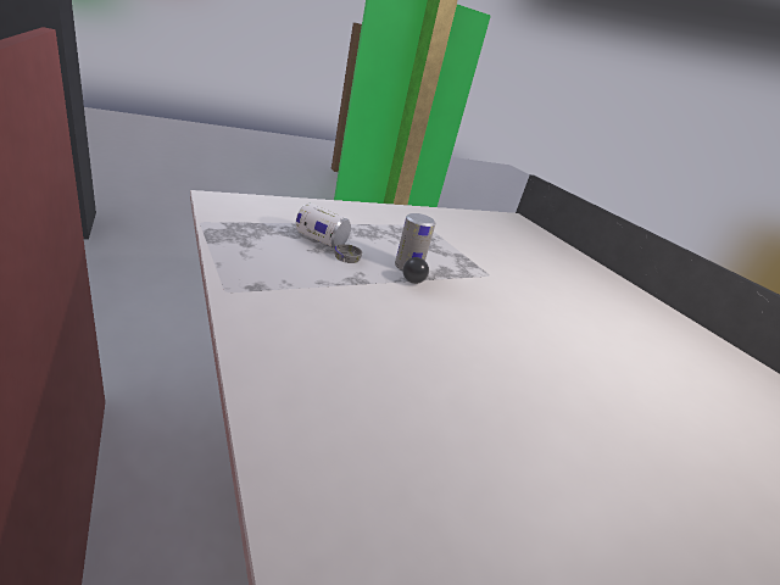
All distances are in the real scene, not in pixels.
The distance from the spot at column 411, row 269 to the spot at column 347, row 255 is 16.2 cm.
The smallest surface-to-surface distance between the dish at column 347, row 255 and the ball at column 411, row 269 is 10.0 cm.
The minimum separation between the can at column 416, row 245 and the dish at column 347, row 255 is 7.7 cm.
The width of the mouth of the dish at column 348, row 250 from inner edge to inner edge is 5.7 cm.
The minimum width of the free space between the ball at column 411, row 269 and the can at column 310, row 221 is 16.6 cm.
